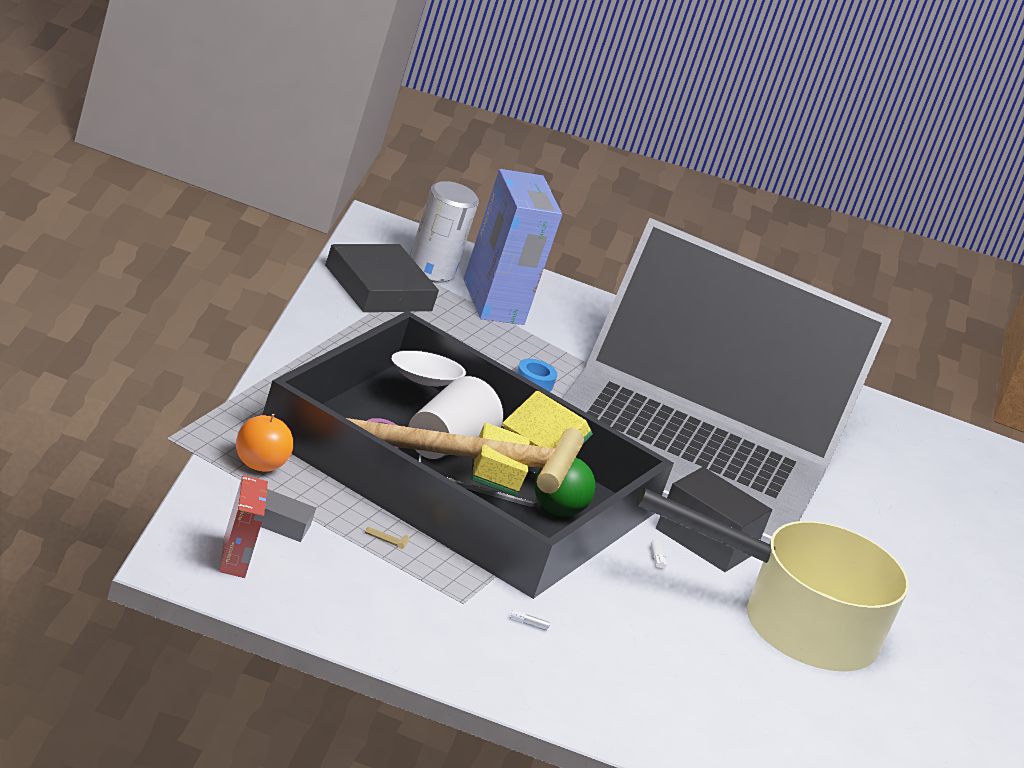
Quick one: depth of the battery located at (x=530, y=620)?
A) 16.1 metres B) 7.5 metres C) 34.5 metres D) 3.5 metres
D
